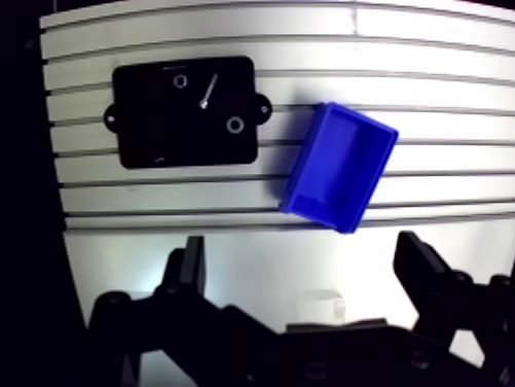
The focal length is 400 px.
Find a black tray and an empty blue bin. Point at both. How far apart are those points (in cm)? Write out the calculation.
Black tray: pixel (148, 139), depth ≈ 55.3 cm
Empty blue bin: pixel (337, 165), depth ≈ 56.3 cm
Gap in the image plane ≈ 27.6 cm
Depth gap = 56.3 - 55.3 = 1.0 cm
Total distance = sqrt(gap in the image plane^2 + depth gap^2) = sqrt(27.6^2 + 1.0^2) = 27.6 cm
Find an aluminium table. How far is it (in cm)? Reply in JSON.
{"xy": [467, 102], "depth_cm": 51.9}
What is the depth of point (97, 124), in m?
0.56
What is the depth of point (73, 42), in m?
0.53
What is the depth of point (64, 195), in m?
0.60
